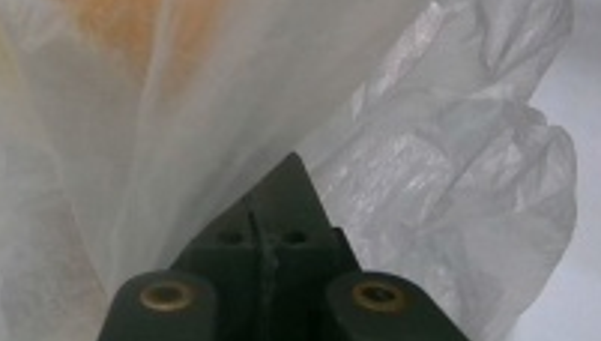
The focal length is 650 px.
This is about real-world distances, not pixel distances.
the spot at pixel [273, 300] ↔ the spot at pixel [566, 327] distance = 202 millimeters
the spot at pixel [348, 297] z-depth = 75 millimeters
nearer item, the spot at pixel [327, 252] vs the spot at pixel [596, 270] = the spot at pixel [327, 252]
depth reading for the spot at pixel [336, 264] = 84 millimeters
range to the spot at pixel [566, 327] = 254 millimeters
farther of the spot at pixel [273, 300] and the spot at pixel [566, 79] = the spot at pixel [566, 79]
